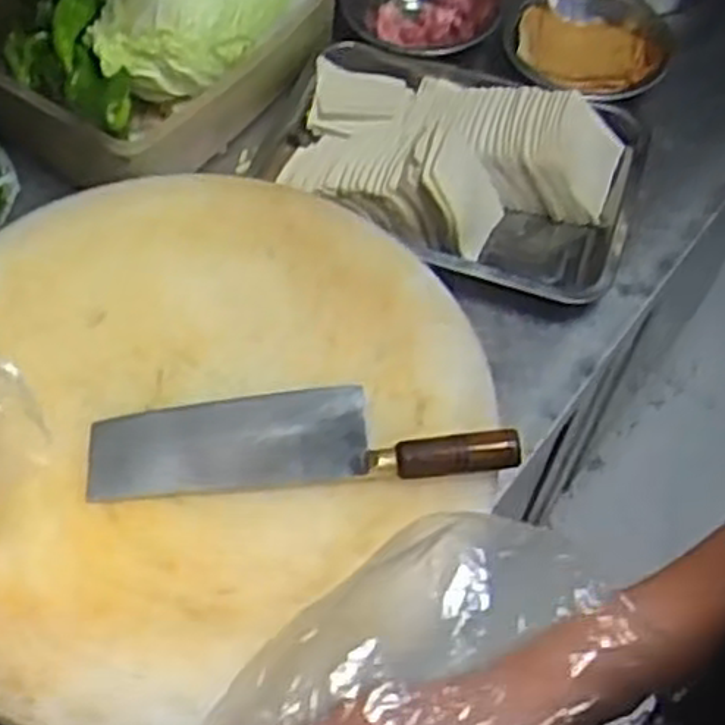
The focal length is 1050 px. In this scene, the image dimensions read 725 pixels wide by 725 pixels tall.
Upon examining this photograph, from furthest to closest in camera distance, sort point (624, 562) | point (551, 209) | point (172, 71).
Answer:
point (624, 562) > point (551, 209) > point (172, 71)

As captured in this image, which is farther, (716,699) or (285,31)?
(285,31)

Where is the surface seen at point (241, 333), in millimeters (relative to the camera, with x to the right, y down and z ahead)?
(-95, -22, 817)

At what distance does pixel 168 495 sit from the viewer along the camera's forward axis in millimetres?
741

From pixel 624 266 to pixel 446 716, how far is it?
2.034 feet

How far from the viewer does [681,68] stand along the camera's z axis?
3.686 feet

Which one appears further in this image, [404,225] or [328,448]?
[404,225]

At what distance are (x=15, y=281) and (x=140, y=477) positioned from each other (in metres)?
0.218

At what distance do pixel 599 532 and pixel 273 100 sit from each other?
1.061 m

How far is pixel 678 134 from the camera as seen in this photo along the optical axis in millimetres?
1086

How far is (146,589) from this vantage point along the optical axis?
0.703m

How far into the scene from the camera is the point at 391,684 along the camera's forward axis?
465mm

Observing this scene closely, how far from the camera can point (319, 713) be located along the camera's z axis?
46.0 centimetres

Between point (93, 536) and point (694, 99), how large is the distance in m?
0.765

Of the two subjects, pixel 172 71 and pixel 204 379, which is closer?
pixel 204 379

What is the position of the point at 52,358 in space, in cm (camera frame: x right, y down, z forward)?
(-24.3, -0.3, 81.0)

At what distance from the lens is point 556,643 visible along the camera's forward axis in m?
0.481

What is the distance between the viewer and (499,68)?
1.113 metres

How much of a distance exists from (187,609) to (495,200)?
53.1 cm

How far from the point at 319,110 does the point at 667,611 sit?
707 millimetres

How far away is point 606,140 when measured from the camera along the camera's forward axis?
108.0 cm

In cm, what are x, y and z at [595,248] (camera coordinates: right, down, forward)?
(22.1, -10.9, 100.4)

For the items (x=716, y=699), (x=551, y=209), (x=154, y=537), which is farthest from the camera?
(x=551, y=209)
